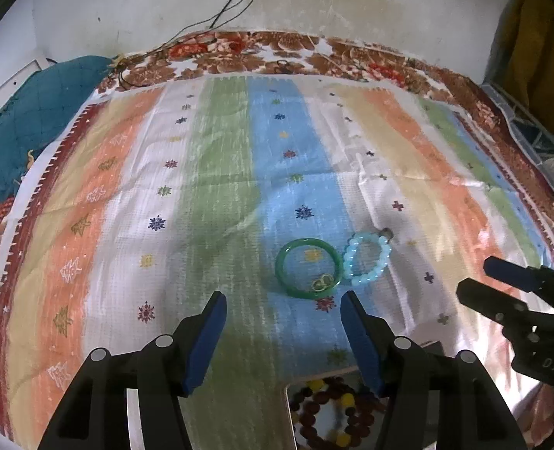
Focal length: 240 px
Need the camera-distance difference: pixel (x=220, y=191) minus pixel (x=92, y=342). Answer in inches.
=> 5.5 inches.
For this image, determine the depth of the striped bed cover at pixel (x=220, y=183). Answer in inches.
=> 12.7 inches.
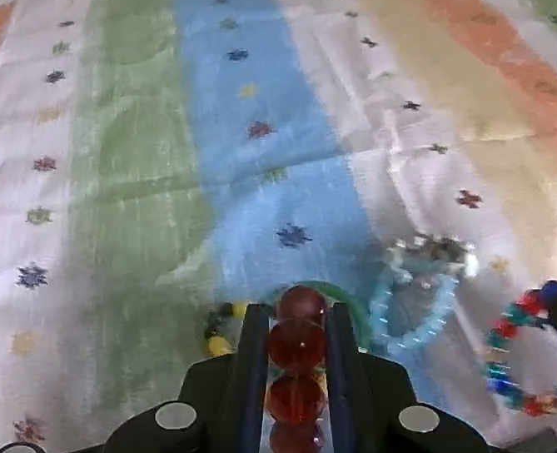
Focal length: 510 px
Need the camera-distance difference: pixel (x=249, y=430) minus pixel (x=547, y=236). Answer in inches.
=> -11.1 inches.
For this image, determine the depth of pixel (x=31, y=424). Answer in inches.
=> 10.3 inches.
